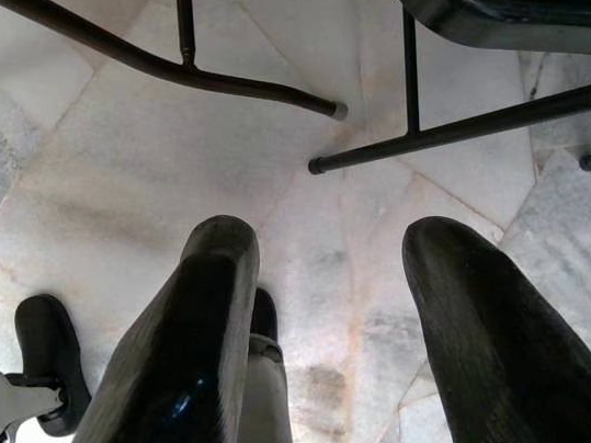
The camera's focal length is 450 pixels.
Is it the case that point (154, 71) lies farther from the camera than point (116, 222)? No
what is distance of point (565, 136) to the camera Around 676 millimetres
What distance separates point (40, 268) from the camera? Around 635 millimetres
